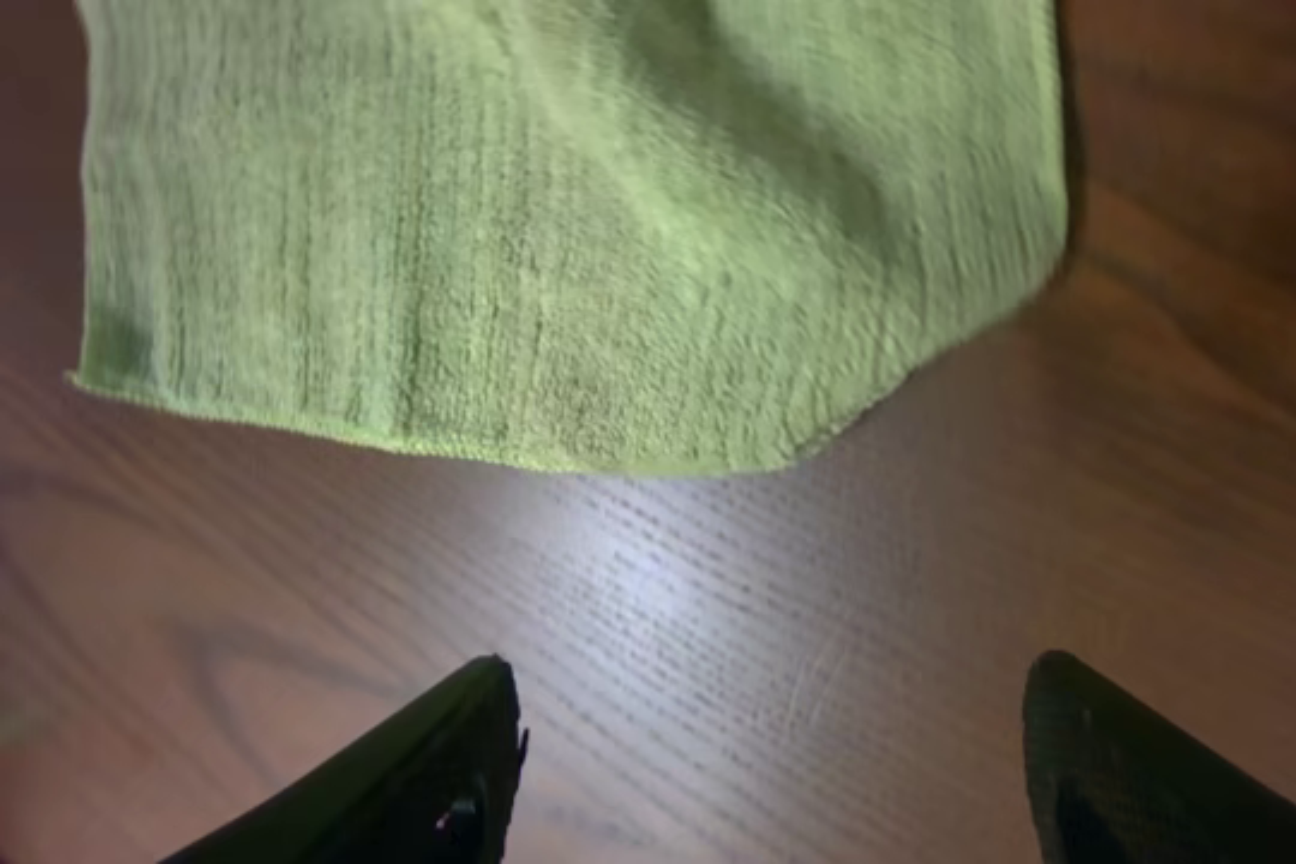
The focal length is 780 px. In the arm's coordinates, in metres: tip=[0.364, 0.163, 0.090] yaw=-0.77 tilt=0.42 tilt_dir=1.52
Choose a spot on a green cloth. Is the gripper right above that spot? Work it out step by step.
Green cloth: at (567, 236)
Where the gripper would land: (878, 524)
Error right in the image ≈ -0.082 m
Error up in the image ≈ 0.072 m
Image right, in the arm's axes = (cos(yaw), sin(yaw)) = (cos(-0.77), sin(-0.77)) = (0.718, -0.696)
Image up, in the arm's axes = (-sin(yaw), cos(yaw)) = (0.696, 0.718)
Move = error right × image right + error up × image up = -0.082 × (0.718, -0.696) + 0.072 × (0.696, 0.718) = (-0.009, 0.109) m
Target = tip + move = (0.364, 0.163) + (-0.009, 0.109) = (0.355, 0.272) m
Distance to move = √((-0.009)² + 0.109²) = 0.109 m
Lined up (within 0.02 m)? 0.109 ≥ 0.02, so no
